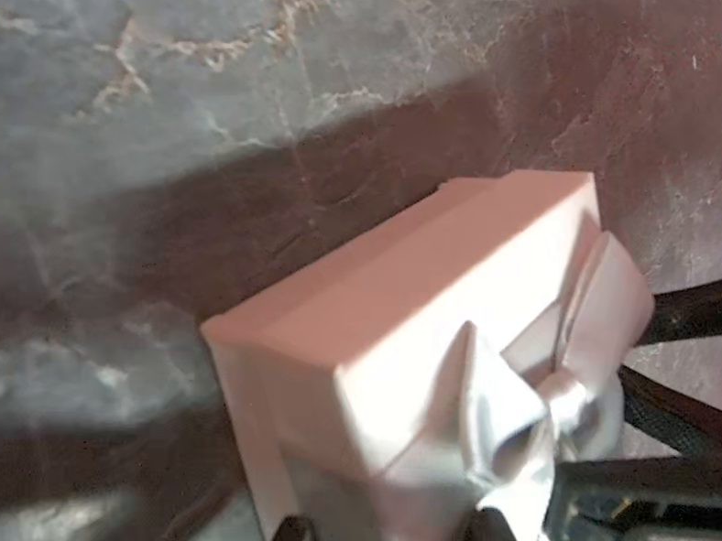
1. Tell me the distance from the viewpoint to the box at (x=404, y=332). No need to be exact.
9 centimetres
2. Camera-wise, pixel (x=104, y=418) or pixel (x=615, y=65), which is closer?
pixel (x=104, y=418)
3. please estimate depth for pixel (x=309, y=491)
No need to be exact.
10 centimetres
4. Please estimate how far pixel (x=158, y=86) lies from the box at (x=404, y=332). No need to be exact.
5 centimetres
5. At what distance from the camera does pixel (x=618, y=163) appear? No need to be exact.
22 centimetres
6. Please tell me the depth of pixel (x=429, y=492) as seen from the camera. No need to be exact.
9 centimetres
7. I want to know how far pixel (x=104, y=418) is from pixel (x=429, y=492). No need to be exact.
5 centimetres
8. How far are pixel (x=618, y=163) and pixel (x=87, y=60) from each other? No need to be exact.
18 centimetres
